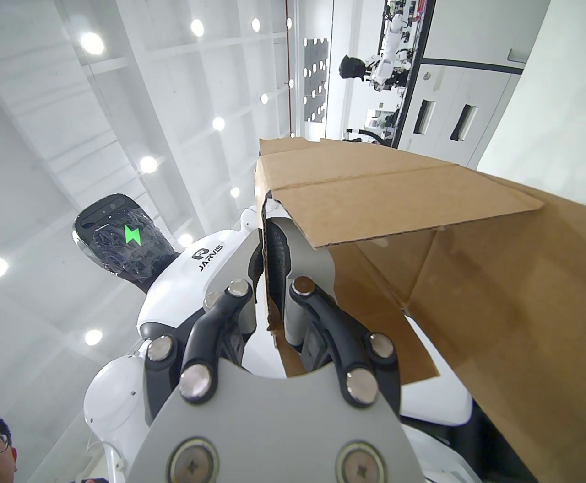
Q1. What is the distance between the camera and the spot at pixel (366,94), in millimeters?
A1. 6151 millimeters

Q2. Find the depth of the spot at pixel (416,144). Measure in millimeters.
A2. 802 millimeters

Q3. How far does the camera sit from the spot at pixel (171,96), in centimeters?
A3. 343.7 centimeters

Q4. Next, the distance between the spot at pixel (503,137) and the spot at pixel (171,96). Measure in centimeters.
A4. 427.5 centimeters

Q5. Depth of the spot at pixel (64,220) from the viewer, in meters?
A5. 2.652 meters

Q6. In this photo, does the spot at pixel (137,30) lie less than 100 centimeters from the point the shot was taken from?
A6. no

